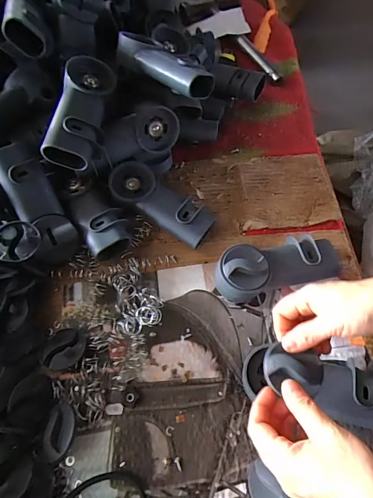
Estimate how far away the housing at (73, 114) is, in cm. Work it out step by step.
Opposite edges: (96, 58), (63, 167)
True span ~ 14.8 cm
Span in pixels = sqrt((96 - 63)**2 + (167 - 58)**2) = 114 px
Focal length ~ 340 px
Depth = focal length * true span / span in pixels = 340 * 14.8 / 114 = 44.1 cm
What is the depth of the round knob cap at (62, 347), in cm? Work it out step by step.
Opposite edges: (43, 351), (85, 351)
True span ~ 5.3 cm
Span in pixels = 85 - 43 = 42 px
Depth = focal length * true span / span in pixels = 340 * 5.3 / 42 = 42.9 cm
